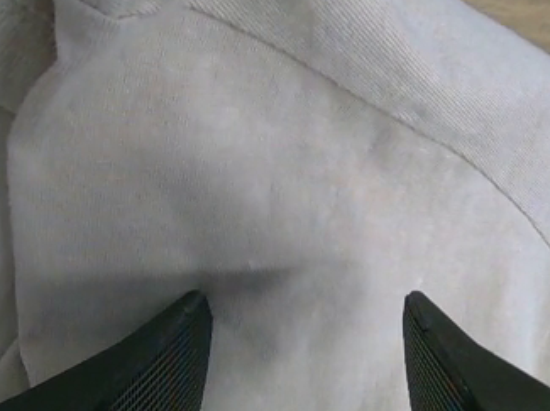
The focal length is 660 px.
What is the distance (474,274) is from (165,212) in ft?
0.359

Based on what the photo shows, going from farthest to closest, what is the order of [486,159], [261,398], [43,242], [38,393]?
[486,159], [261,398], [43,242], [38,393]

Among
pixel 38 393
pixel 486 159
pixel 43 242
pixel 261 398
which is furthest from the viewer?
pixel 486 159

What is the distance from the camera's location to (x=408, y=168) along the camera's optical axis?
186mm

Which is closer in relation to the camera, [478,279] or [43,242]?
[43,242]

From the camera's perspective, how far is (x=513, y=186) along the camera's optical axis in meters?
0.211

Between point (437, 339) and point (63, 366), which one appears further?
point (63, 366)

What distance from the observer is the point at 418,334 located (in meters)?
0.117

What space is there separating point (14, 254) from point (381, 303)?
0.330ft

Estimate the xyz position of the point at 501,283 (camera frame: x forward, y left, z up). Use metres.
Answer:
(0.217, -0.076, -0.026)

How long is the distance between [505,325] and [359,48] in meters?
0.114

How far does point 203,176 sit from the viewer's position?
0.488ft

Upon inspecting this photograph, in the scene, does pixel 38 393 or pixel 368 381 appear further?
pixel 368 381

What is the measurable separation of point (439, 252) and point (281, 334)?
0.057 m

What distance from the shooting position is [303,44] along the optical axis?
160 millimetres

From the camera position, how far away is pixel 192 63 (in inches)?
5.78

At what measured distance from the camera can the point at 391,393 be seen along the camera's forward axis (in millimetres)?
197

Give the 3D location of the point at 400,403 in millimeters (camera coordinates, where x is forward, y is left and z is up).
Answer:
(200, -39, -61)

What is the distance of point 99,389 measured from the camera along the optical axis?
9.1 centimetres

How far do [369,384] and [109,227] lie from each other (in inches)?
3.68

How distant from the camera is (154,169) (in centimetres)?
14.4

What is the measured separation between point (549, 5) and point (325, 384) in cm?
13.3

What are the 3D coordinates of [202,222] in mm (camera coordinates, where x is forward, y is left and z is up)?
(153, 16, -4)
